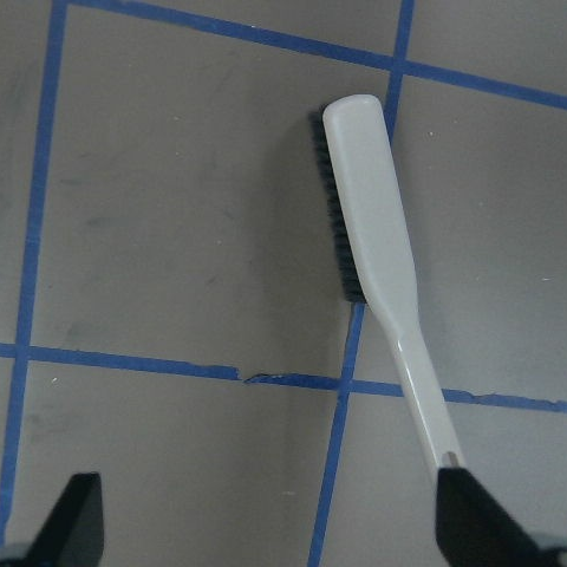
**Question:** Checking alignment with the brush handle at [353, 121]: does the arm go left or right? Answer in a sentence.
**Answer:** With the gripper as reference, the brush handle at [353, 121] sits to the right.

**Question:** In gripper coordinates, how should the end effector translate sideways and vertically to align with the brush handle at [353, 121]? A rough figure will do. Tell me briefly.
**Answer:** Go 0.07 m to the right and 0.14 m up.

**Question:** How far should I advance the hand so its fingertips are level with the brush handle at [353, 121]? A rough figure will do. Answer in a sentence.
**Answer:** The along-axis distance from the fingertips to the brush handle at [353, 121] works out to 0.20 m.

